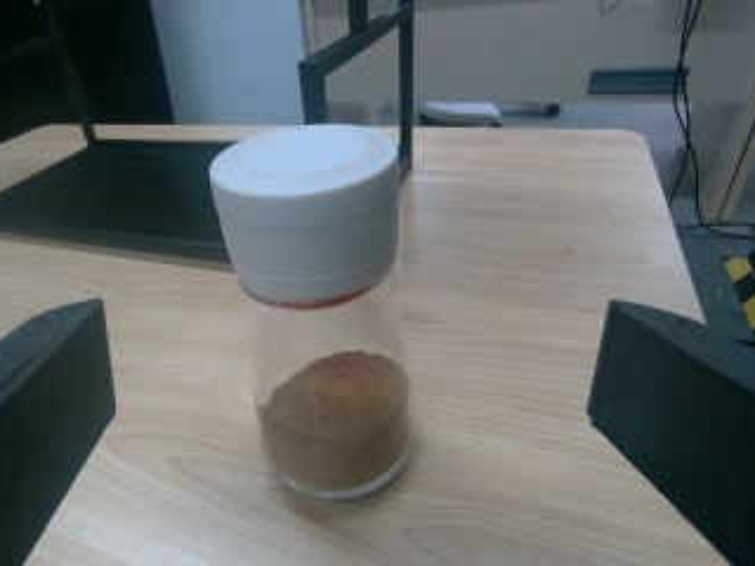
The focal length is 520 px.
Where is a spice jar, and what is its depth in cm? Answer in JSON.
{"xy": [303, 180], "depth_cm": 13.1}
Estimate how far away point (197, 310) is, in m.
0.337
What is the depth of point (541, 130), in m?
0.532
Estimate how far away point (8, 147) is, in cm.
77.7
